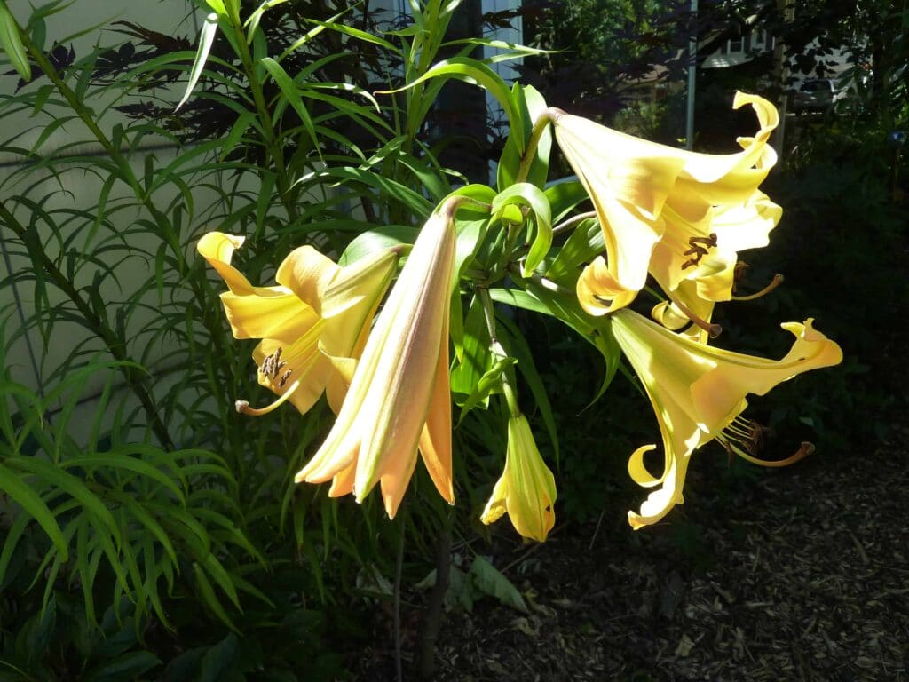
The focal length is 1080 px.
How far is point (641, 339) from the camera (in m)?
0.623
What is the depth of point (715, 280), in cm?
56.1
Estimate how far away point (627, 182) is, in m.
0.525
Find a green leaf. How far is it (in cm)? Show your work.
Location: (472, 77)
Edge pixels: (380, 91), (520, 112)
Apparent span = √((520 - 380)² + (112 - 91)²) = 142 px
Physical span ≈ 8.1 cm
Distance = focal length · physical span / apparent span = 1080 · 8.1 / 142 = 61.6 cm
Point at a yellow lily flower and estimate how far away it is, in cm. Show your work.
Location: (400, 385)
Edge pixels: (362, 500), (452, 202)
Apparent span = √((452 - 362)² + (500 - 202)²) = 311 px
Physical span ≈ 14.4 cm
Distance = focal length · physical span / apparent span = 1080 · 14.4 / 311 = 50.0 cm
